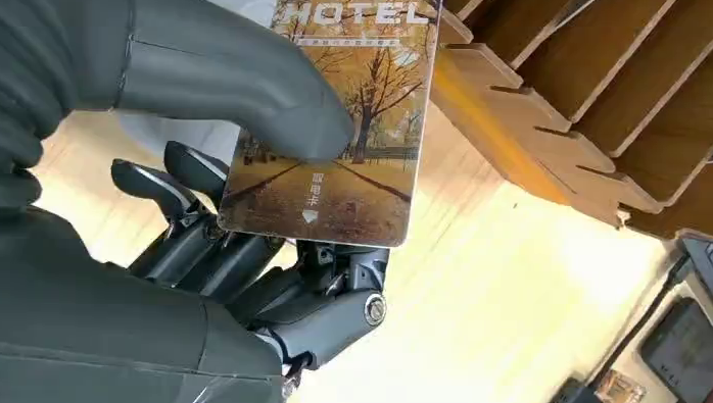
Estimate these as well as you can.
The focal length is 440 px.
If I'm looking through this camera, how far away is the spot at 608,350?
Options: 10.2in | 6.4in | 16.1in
16.1in
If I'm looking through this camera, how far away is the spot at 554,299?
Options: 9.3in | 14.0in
14.0in
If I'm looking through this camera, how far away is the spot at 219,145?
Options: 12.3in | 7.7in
7.7in
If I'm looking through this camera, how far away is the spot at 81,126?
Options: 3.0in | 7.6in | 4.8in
7.6in
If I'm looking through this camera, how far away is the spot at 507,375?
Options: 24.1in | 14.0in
14.0in
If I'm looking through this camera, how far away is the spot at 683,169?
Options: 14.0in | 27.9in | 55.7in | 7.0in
7.0in
